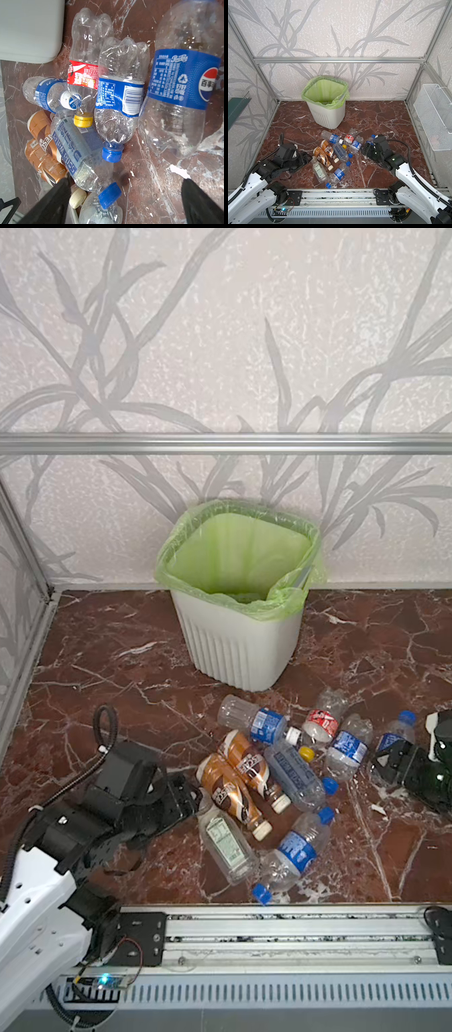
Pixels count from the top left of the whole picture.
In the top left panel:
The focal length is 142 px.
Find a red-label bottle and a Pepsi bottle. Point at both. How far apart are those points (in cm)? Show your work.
Red-label bottle: at (83, 75), depth ≈ 19.7 cm
Pepsi bottle: at (185, 81), depth ≈ 11.4 cm
Gap across the image ≈ 10.7 cm
Depth gap = 19.7 - 11.4 = 8.3 cm
Distance = √(gap across the image² + depth gap²) = √(10.7² + 8.3²) = 13.5 cm
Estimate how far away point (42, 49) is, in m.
0.289
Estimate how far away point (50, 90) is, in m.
0.250
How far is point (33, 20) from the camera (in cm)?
26.1
